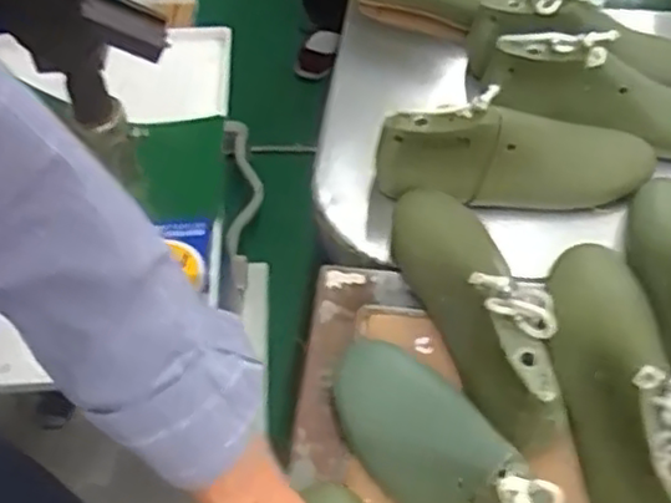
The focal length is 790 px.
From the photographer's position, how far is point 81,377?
0.385 metres

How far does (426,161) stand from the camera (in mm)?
703

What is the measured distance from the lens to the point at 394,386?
1.844 feet

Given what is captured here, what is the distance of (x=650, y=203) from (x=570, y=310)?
0.475 feet

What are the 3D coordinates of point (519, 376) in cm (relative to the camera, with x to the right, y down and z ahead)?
(12.4, 8.4, 52.5)

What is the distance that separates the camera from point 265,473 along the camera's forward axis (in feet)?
1.454

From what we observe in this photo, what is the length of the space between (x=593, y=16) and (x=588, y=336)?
0.335m

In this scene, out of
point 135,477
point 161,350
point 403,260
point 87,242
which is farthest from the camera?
point 135,477

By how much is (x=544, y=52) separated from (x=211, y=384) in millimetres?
494

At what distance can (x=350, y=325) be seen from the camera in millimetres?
641

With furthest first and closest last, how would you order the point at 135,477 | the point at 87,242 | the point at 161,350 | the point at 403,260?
the point at 135,477, the point at 403,260, the point at 161,350, the point at 87,242

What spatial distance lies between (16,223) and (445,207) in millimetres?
427

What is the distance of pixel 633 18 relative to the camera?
0.898 meters

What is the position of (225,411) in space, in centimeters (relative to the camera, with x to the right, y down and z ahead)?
(-5.7, 8.3, 41.1)

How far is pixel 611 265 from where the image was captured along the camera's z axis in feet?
2.021

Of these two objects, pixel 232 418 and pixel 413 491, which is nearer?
pixel 232 418

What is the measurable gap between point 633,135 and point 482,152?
6.18 inches

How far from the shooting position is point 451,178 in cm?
71.0

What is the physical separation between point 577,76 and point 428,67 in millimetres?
200

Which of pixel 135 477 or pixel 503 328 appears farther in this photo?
pixel 135 477

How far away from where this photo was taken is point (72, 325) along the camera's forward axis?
0.365m

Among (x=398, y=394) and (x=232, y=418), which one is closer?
(x=232, y=418)

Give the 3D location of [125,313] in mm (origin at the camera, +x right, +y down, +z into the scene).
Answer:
(-95, 28, 358)
